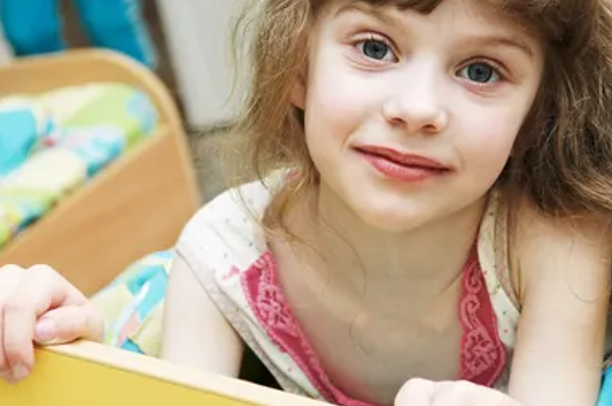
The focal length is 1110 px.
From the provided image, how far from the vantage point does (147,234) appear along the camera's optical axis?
1684 millimetres

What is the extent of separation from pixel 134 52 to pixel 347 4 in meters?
1.69

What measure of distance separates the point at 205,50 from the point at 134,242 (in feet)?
3.59

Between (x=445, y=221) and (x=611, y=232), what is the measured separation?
128 millimetres

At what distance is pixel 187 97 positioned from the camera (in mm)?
2728

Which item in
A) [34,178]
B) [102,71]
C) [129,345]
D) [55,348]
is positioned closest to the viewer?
[55,348]

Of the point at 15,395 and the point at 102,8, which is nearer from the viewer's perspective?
the point at 15,395

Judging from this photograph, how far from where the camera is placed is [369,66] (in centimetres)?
77

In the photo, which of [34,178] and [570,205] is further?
[34,178]

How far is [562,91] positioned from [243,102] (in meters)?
0.28

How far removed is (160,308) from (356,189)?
1.14ft

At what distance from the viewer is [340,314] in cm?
93

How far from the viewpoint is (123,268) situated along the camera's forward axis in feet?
5.36

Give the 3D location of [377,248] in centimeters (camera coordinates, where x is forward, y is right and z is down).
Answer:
(90, 6, 4)

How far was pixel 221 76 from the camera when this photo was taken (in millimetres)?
2676

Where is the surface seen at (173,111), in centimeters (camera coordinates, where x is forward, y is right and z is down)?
(180, -22, -15)

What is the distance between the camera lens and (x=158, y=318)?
3.41 ft

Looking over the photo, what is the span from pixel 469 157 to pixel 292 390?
0.31 metres

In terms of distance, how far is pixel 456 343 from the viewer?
92cm

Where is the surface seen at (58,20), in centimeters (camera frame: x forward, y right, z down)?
(241, -54, -40)

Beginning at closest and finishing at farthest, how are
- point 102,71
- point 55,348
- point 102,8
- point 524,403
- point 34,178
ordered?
point 55,348, point 524,403, point 34,178, point 102,71, point 102,8

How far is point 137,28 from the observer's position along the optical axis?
7.90ft

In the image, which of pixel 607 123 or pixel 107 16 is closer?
pixel 607 123
